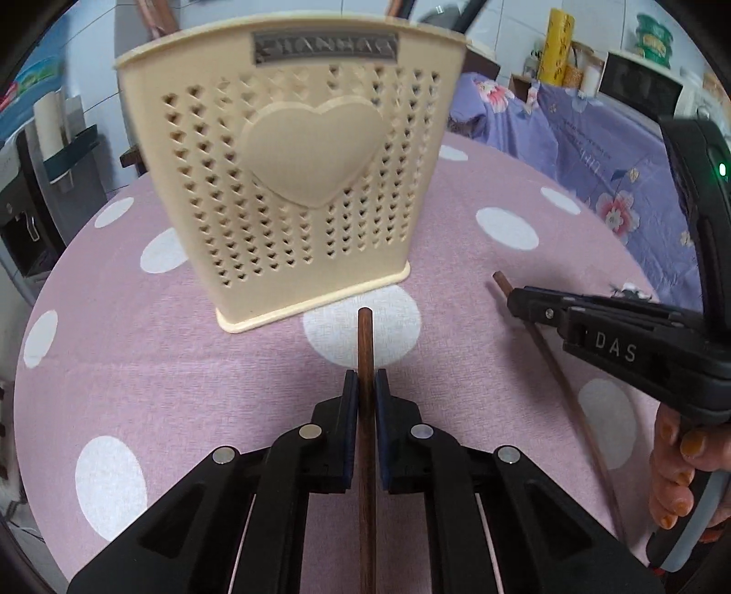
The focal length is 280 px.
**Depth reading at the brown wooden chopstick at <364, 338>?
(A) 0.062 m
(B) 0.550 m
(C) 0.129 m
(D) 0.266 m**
(C) 0.129 m

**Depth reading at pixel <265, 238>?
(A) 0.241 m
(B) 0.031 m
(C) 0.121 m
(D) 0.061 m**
(C) 0.121 m

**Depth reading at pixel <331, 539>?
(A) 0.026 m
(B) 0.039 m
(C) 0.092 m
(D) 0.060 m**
(C) 0.092 m

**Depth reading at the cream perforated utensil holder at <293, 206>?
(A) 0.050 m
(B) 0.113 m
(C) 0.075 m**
(B) 0.113 m

